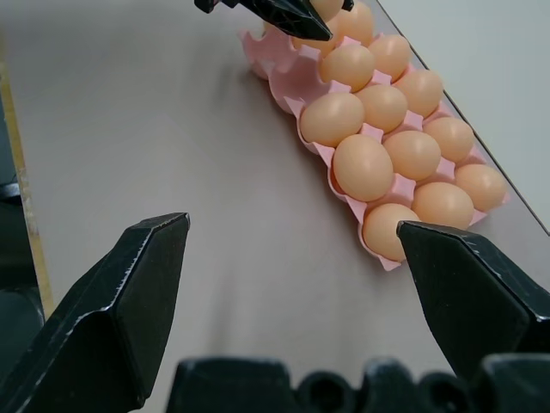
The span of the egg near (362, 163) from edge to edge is 38 mm.
